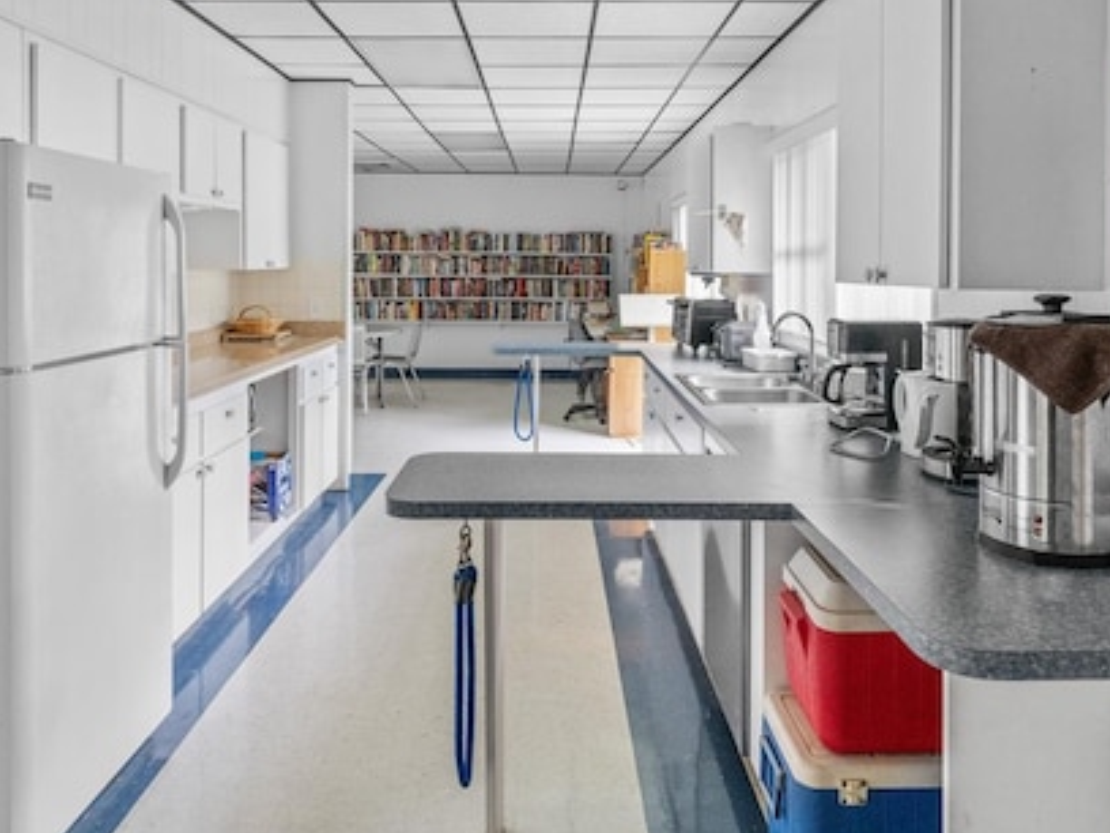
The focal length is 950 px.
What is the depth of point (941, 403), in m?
2.193
